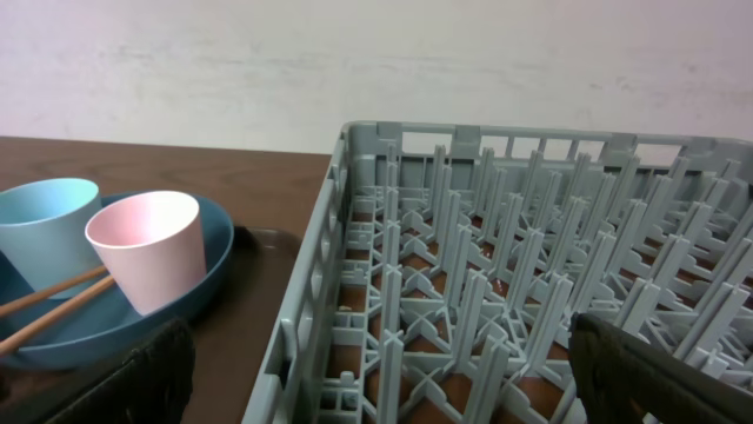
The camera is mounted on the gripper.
If I rotate the picture 270 degrees clockwise, is the gripper below or above the pink cup?
Answer: Above.
Quick one, camera's view: which side of the pink cup is farther from the gripper, left or right?
Answer: Left.
